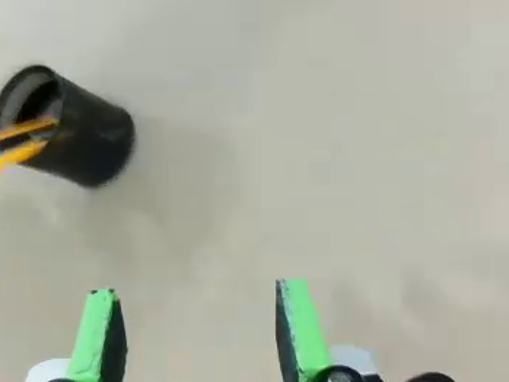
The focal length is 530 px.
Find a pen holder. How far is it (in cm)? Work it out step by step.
Pixel: (89, 147)
Edges: (41, 169), (83, 90)
Span in the image = √((83 - 41)² + (169 - 90)²) = 89 px
True span ≈ 7.1 cm
Distance from the camera = focal length · true span / span in the image = 530 · 7.1 / 89 = 42.3 cm
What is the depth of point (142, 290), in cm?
42.4
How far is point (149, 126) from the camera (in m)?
0.453
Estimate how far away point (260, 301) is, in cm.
37.7
